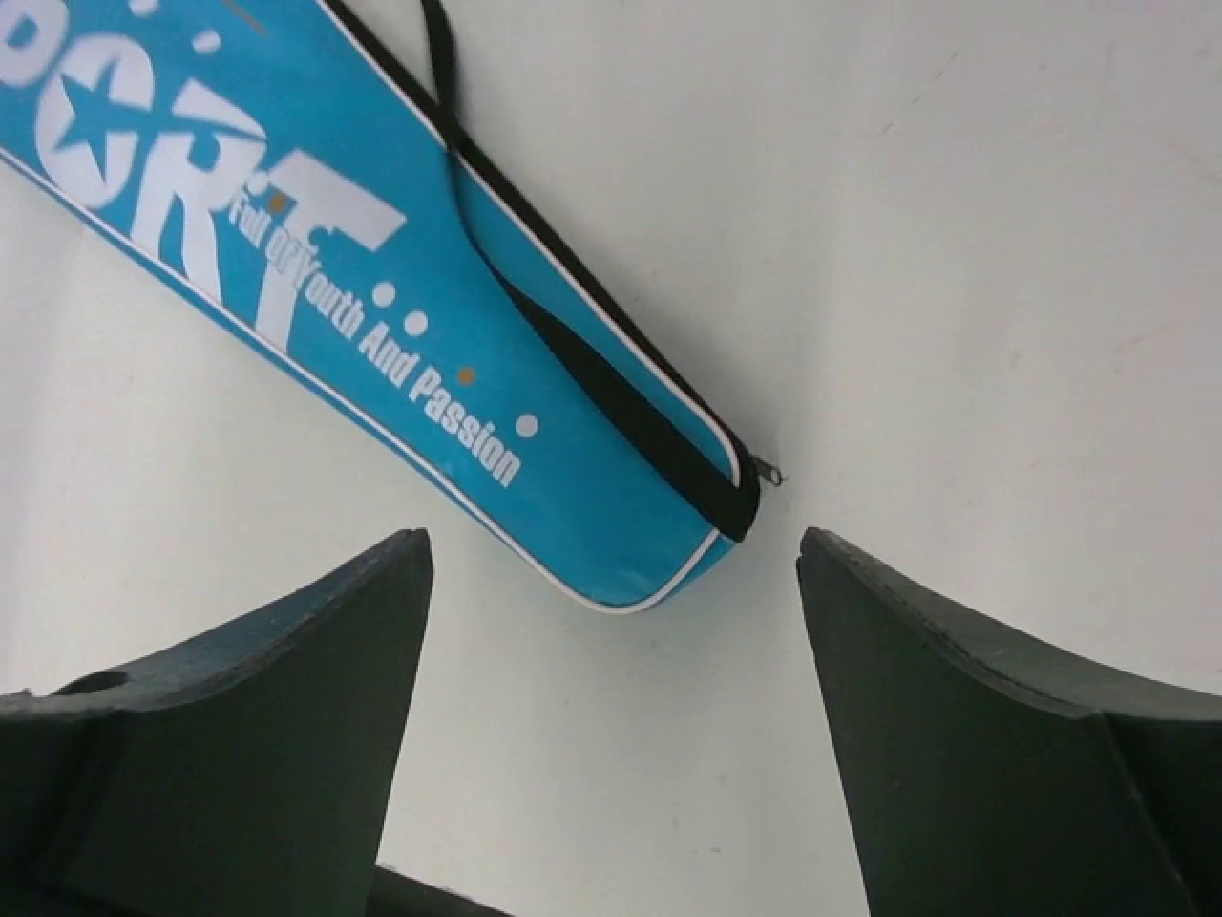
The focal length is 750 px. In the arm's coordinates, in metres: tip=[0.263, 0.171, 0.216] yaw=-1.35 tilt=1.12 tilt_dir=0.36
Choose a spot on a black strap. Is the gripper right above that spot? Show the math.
Black strap: pixel (728, 507)
Going straight down, the gripper lands at: (732, 587)
Gap right in the picture ≈ 0.004 m
Gap up in the picture ≈ 0.031 m
Picture right, in the arm's axes = (cos(yaw), sin(yaw)) = (cos(-1.35), sin(-1.35)) = (0.219, -0.976)
Picture up, in the arm's axes = (-sin(yaw), cos(yaw)) = (0.976, 0.219)
Move = gap right × picture right + gap up × picture up = 0.004 × (0.219, -0.976) + 0.031 × (0.976, 0.219) = (0.031, 0.003) m
New position = tip + move = (0.263, 0.171) + (0.031, 0.003) = (0.294, 0.174) m
Length of the move = √(0.031² + 0.003²) = 0.031 m
Lined up (within 0.02 m)? 0.031 ≥ 0.02, so no
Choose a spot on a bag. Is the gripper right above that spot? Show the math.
Bag: pixel (252, 148)
Going straight down, the gripper lands at: (732, 587)
Gap right in the picture ≈ -0.249 m
Gap up in the picture ≈ 0.242 m
Picture right, in the arm's axes = (cos(yaw), sin(yaw)) = (cos(-1.35), sin(-1.35)) = (0.219, -0.976)
Picture up, in the arm's axes = (-sin(yaw), cos(yaw)) = (0.976, 0.219)
Move = gap right × picture right + gap up × picture up = -0.249 × (0.219, -0.976) + 0.242 × (0.976, 0.219) = (0.182, 0.296) m
New position = tip + move = (0.263, 0.171) + (0.182, 0.296) = (0.445, 0.467) m
Length of the move = √(0.182² + 0.296²) = 0.347 m
Lined up (within 0.02 m)? 0.347 ≥ 0.02, so no
